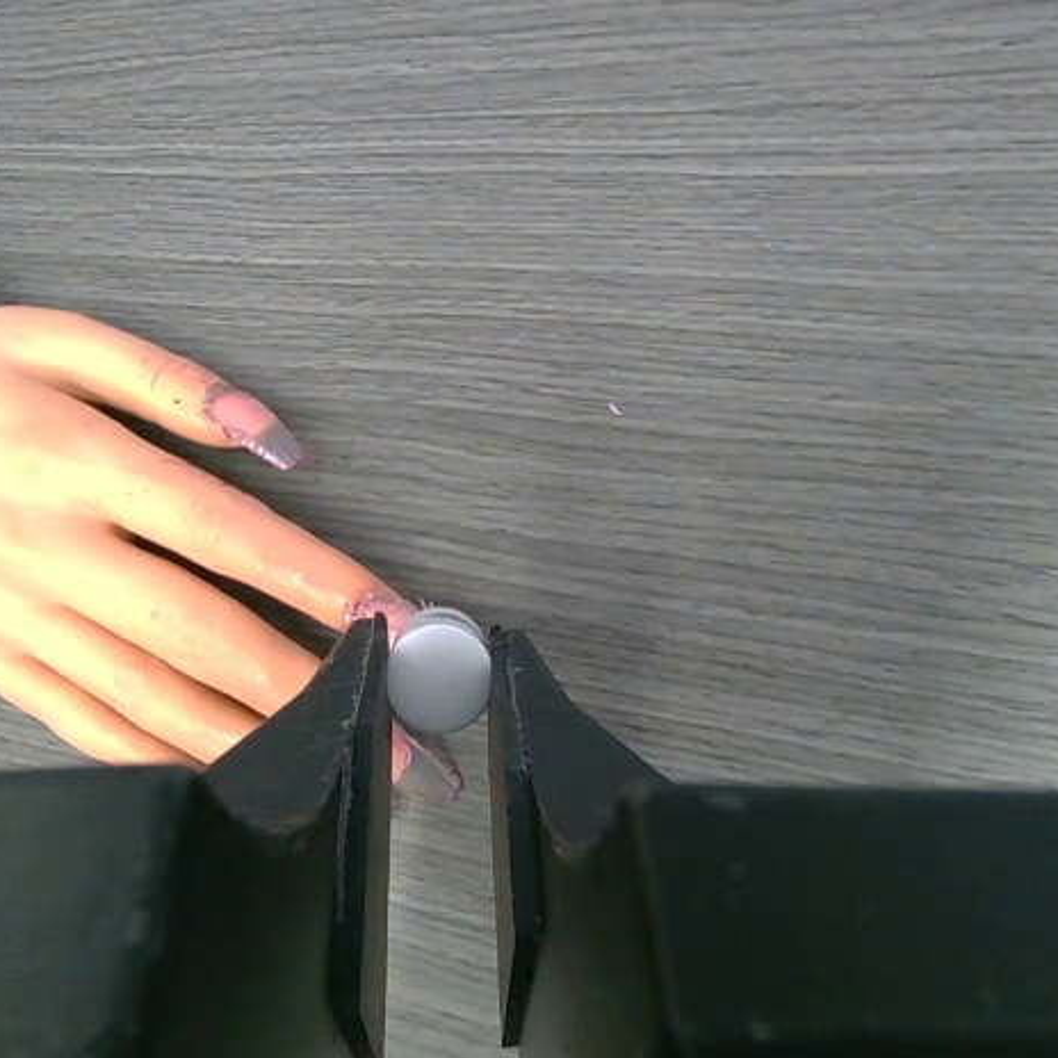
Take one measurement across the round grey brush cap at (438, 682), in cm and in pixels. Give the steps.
Actual size ≈ 1.8 cm
Edge pixels: (438, 609), (438, 733)
Size in the image = 733 - 609 = 124 px
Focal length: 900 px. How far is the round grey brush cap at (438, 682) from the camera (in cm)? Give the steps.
Distance from the camera = focal length × actual size / size in the image = 900 × 1.8 / 124 = 13.1 cm
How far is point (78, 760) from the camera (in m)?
0.205
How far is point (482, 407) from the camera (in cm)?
19.0
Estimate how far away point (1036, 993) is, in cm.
3.1
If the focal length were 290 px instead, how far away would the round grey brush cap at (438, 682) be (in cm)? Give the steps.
Distance from the camera = focal length × actual size / size in the image = 290 × 1.8 / 124 = 4.2 cm
